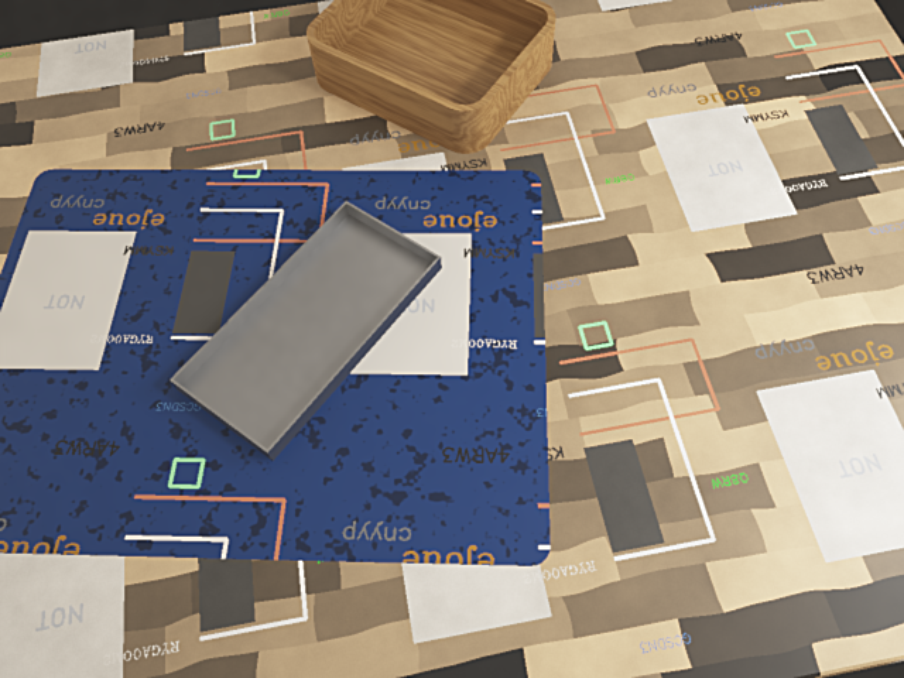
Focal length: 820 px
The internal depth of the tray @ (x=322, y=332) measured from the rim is 1.5 centimetres.
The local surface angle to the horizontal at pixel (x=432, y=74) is 0°.
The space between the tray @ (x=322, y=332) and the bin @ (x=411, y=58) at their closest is 10.9 centimetres.
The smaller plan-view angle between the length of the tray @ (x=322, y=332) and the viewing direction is 40°.
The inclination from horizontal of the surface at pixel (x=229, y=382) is 0°.
